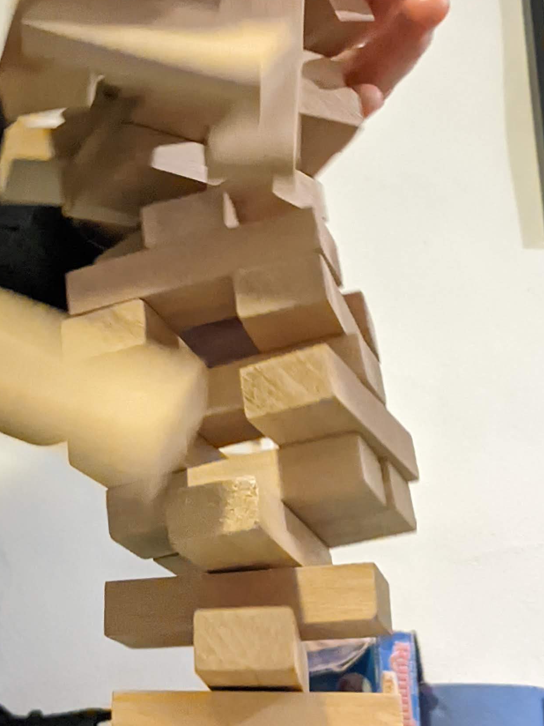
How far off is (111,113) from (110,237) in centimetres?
22

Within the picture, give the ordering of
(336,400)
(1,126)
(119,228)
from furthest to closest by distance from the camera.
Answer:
(1,126) → (119,228) → (336,400)

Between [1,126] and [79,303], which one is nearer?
[79,303]

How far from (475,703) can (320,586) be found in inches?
38.4

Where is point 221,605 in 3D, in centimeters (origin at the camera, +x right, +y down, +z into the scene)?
(-2, 10, 47)

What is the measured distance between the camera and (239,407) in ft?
1.61

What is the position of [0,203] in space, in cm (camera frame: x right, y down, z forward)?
(-22, -13, 94)

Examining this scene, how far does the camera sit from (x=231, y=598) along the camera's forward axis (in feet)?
1.55

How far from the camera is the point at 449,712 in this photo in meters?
1.35

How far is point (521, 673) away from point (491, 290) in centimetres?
51

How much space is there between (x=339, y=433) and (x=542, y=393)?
1.22 m

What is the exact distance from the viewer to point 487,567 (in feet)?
5.16

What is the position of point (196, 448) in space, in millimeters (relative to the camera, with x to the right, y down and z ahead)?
(-32, 36, 507)

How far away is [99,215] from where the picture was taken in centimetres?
53

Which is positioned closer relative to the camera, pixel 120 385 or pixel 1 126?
pixel 120 385

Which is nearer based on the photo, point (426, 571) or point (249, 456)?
point (249, 456)

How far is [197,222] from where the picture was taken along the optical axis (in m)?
0.49

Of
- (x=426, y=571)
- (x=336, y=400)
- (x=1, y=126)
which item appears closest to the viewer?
(x=336, y=400)

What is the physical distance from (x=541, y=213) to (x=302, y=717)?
4.48 ft

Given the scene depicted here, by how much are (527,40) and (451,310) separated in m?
0.44

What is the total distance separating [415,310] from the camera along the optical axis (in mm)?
1666

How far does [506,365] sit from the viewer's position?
1.65m

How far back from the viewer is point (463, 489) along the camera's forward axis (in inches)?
63.0
